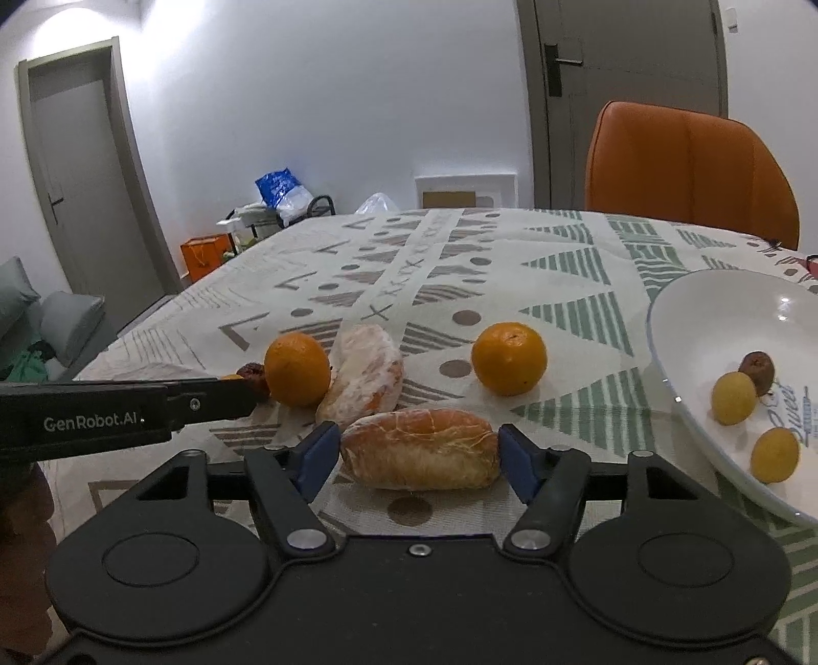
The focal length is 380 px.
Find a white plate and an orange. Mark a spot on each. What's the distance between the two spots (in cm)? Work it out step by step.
White plate: at (708, 319), depth ≈ 19.1 cm
Orange: at (509, 358), depth ≈ 18.6 cm
Gap in the image plane ≈ 13.9 cm
Depth gap = 19.1 − 18.6 = 0.5 cm
Distance = √(gap in the image plane² + depth gap²) = √(13.9² + 0.5²) = 13.9 cm
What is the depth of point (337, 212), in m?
1.881
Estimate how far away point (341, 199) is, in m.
1.841
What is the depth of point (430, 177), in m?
1.611
